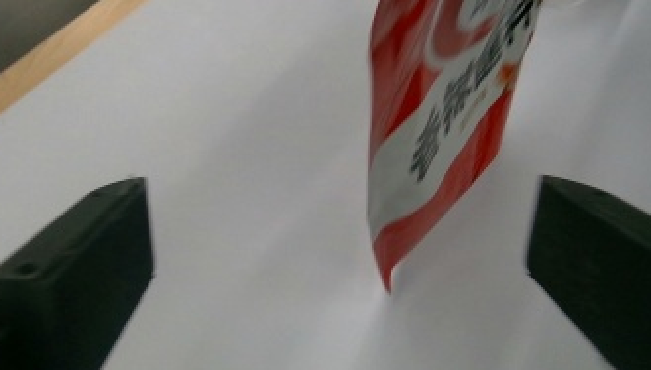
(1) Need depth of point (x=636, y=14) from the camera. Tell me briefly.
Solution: The depth is 35.2 cm.
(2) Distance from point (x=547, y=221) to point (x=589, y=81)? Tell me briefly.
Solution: Close to 28.1 cm.
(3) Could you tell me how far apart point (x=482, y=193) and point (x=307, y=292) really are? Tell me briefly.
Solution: Just about 12.6 cm.
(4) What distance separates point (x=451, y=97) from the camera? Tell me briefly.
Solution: That's 16.8 cm.
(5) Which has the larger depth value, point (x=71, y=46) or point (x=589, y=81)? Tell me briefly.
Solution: That's point (x=71, y=46).
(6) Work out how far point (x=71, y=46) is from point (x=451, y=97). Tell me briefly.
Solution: approx 42.3 cm
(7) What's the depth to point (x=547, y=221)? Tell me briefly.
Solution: I'd say 9.3 cm.
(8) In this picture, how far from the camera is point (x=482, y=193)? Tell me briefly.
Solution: 27.7 cm.
